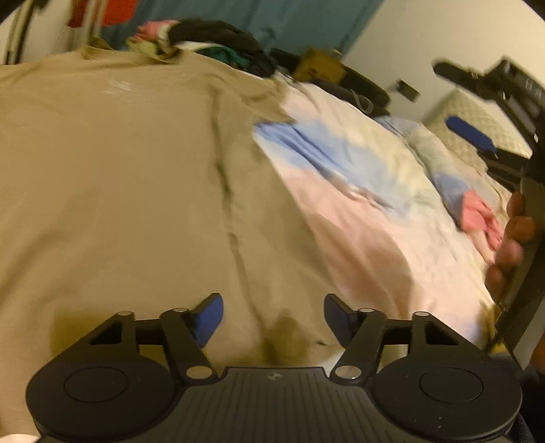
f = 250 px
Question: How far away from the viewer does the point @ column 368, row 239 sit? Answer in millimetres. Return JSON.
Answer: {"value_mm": 333}

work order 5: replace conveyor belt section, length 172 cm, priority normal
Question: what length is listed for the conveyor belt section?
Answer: the listed length is 172 cm.

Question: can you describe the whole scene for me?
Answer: a large piece of tan fabric with soft folds is spread out in front of a black gripper. behind it there's a mix of other cloth in light blue, pale pink, white and some darker colors. part of a dark object sticks in from the right side, and the background is blurry.

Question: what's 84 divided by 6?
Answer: 84 divided by 6 is 14.

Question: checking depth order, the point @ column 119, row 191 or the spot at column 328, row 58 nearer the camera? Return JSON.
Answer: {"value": "point @ column 119, row 191"}

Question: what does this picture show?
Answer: it shows a black gripper in front of a spread-out tan cloth, with more colorful fabric piled up behind it.

